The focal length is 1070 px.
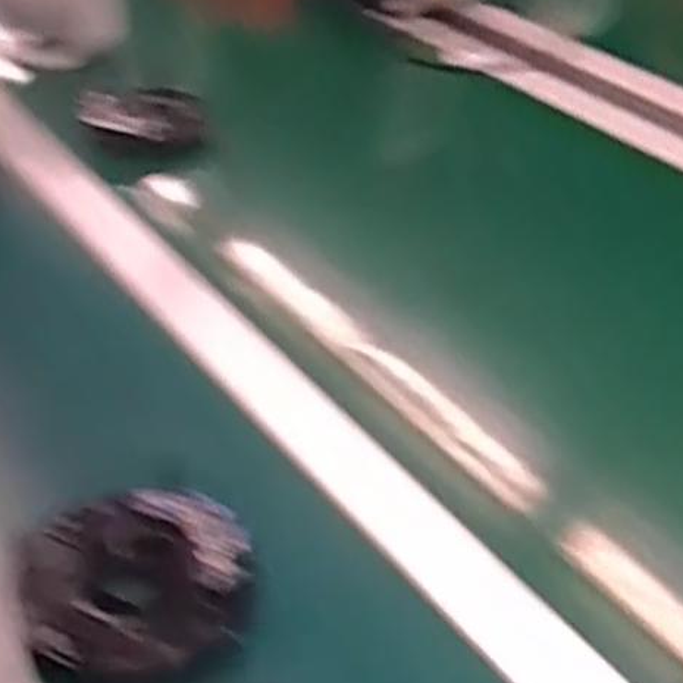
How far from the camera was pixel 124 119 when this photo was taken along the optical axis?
0.819 meters

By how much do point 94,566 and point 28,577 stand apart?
2.9cm

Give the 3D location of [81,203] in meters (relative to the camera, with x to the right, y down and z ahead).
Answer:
(-0.194, -0.103, 0.796)

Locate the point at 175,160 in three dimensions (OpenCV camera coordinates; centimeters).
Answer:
(-13.0, -14.1, 83.9)

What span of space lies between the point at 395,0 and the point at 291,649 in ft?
2.674

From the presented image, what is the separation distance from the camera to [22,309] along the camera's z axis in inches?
24.93

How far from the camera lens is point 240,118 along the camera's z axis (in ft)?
3.088

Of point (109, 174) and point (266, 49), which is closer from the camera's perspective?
point (109, 174)

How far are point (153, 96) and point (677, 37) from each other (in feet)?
3.218

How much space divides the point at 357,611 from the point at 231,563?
58mm

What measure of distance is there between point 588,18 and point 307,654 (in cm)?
133.0

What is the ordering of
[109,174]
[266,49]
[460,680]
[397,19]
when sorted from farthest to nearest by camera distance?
[397,19] → [266,49] → [109,174] → [460,680]

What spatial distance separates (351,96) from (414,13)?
179 mm

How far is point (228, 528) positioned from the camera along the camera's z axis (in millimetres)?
470

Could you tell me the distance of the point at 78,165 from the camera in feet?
2.695

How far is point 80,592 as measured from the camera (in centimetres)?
44.9

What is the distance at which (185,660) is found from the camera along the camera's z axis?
0.432 meters

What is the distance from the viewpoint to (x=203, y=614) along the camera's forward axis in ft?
1.436

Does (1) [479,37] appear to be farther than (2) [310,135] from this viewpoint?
Yes

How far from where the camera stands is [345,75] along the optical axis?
979 mm

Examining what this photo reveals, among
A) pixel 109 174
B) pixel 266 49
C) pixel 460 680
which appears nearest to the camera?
pixel 460 680

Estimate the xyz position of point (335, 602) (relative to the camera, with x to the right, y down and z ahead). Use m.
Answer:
(-0.003, 0.111, 0.449)

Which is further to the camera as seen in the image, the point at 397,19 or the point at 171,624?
the point at 397,19
